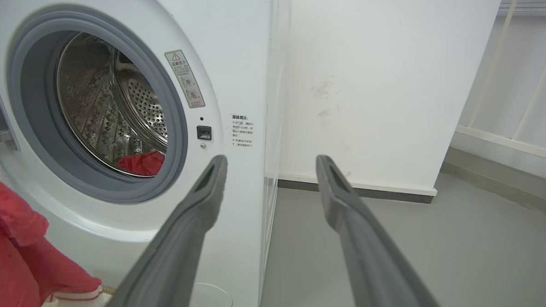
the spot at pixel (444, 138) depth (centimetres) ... 89
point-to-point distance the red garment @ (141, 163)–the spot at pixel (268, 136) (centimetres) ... 46
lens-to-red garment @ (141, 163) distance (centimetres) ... 63
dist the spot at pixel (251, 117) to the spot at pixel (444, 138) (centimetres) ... 91
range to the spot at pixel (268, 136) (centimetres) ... 35
